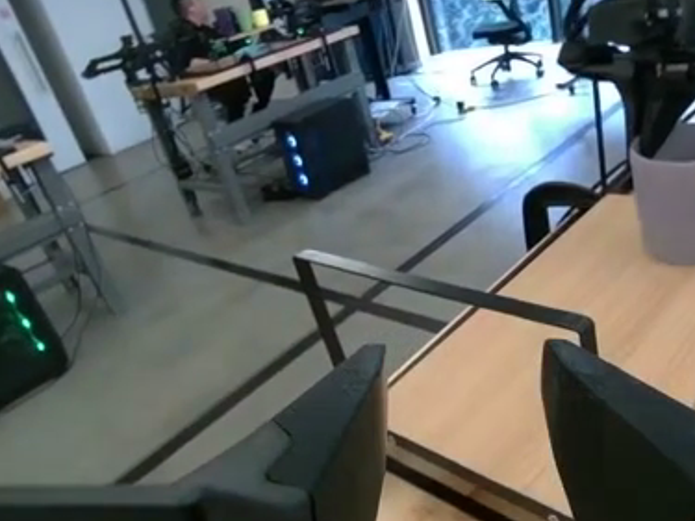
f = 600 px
* **depth reading for the point at <173, 101>:** 385 cm
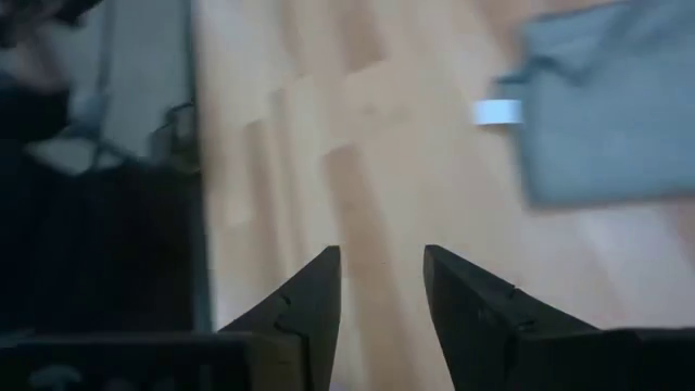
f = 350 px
* **depth reading for the point at <635, 21>:** 24 cm
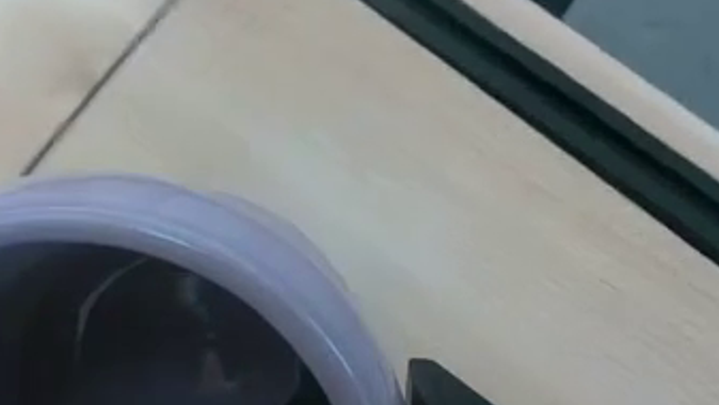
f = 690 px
* **depth reading for the point at <310, 386>:** 9 cm
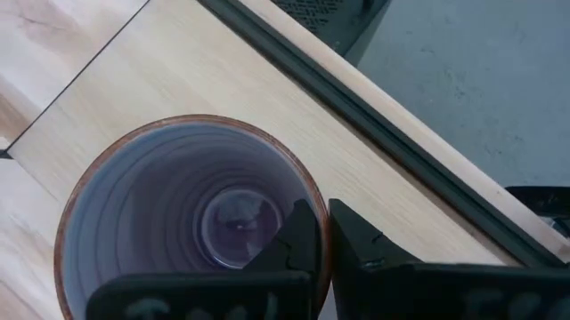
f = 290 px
* **depth reading for the point at <22, 100>:** 29 cm
